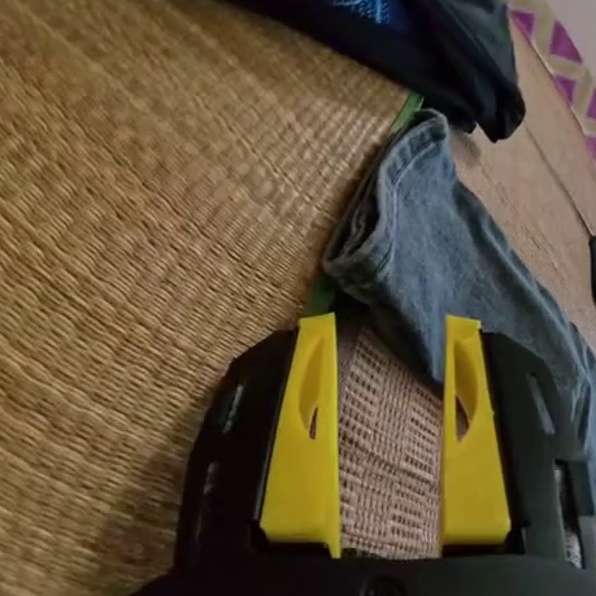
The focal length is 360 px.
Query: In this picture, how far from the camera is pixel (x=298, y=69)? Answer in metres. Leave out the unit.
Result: 0.215
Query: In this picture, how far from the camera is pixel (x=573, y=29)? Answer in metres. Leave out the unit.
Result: 1.027
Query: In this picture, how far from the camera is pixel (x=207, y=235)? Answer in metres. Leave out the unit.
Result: 0.155
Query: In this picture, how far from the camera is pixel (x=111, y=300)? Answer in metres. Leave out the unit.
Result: 0.127
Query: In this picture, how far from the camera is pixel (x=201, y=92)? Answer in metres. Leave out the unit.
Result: 0.170
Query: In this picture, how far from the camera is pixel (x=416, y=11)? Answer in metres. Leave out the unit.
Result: 0.213
